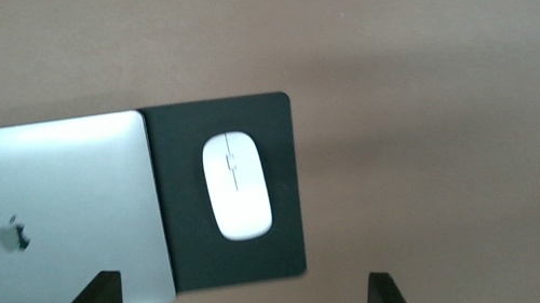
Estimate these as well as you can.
With the camera unmoved, the horizontal direction the silver laptop must move in to be centred is right.
Moving the silver laptop over to the white mouse requires a horizontal shift in the frame to the right.
